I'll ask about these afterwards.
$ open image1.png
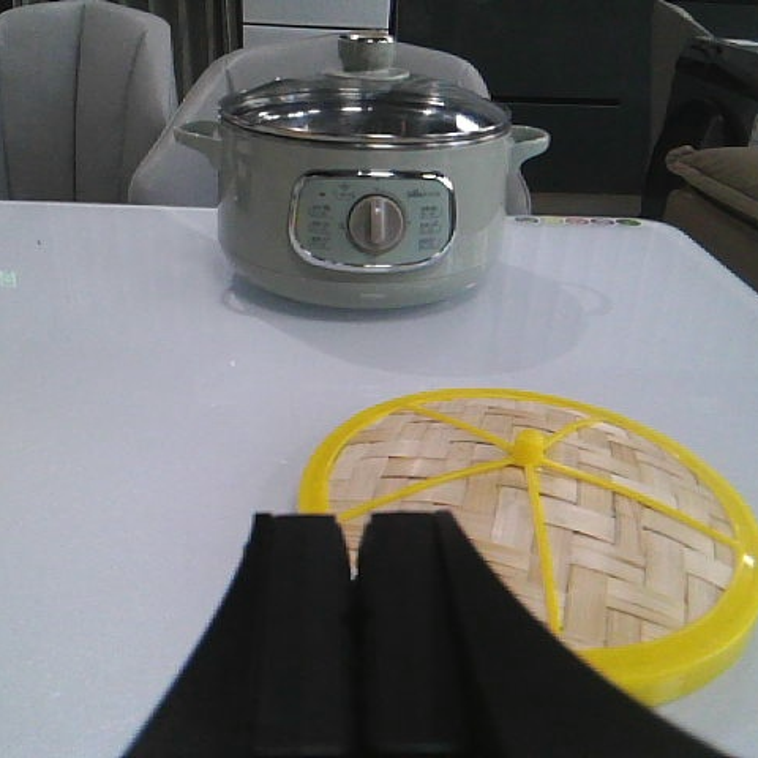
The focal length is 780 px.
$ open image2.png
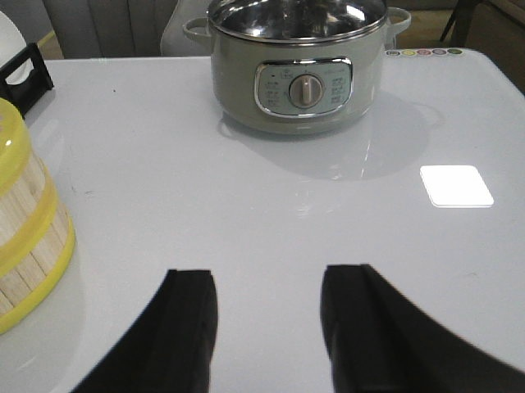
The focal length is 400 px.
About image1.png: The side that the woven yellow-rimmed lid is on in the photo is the right.
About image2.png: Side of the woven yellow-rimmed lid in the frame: left.
